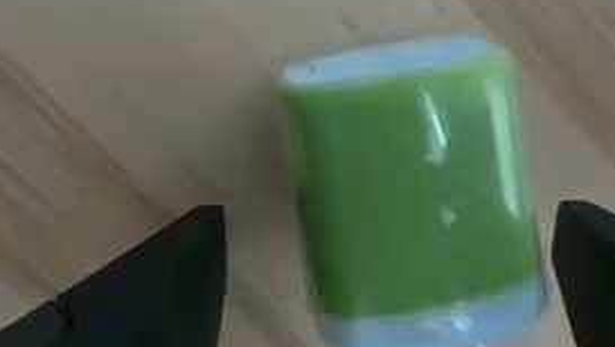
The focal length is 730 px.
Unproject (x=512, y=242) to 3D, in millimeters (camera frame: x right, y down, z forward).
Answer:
(25, 8, 88)

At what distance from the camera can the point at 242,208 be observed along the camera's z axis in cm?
11.4

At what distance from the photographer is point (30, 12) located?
10.5cm

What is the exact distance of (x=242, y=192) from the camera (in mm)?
113

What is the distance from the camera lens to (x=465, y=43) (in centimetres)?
9.9

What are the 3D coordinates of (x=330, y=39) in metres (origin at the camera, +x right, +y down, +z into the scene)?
(0.003, -0.020, 0.108)

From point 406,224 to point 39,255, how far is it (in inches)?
2.36

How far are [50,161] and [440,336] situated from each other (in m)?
0.062

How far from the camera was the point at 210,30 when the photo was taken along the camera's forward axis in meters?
0.106

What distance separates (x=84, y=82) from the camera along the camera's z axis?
0.108m

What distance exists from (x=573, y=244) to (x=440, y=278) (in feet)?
0.081

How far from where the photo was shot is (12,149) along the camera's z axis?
0.110 meters

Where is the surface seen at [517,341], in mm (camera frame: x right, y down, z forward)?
(35, 28, 122)

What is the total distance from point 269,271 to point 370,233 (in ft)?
0.112

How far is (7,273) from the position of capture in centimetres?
11.5

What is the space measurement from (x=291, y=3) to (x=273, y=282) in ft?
0.143

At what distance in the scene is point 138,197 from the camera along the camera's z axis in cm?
11.3
